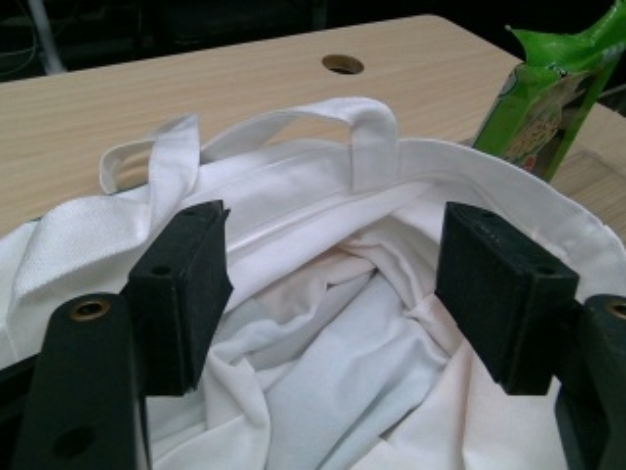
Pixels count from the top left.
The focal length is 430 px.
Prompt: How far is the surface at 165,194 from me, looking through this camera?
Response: 177 mm.

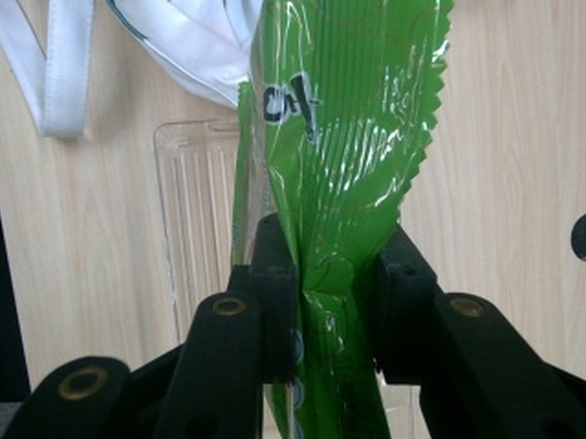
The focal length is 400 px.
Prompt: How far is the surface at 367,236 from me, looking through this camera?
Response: 79 mm.

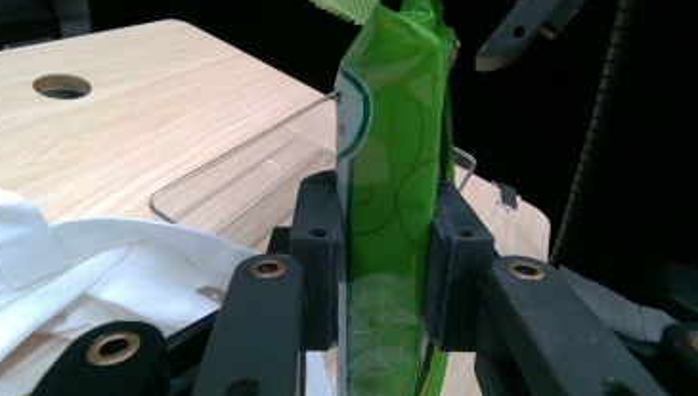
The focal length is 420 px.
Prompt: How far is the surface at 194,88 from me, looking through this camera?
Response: 486 mm.

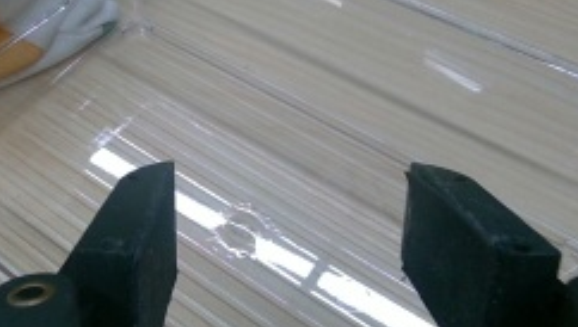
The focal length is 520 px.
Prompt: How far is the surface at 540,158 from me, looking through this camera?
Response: 251 mm.

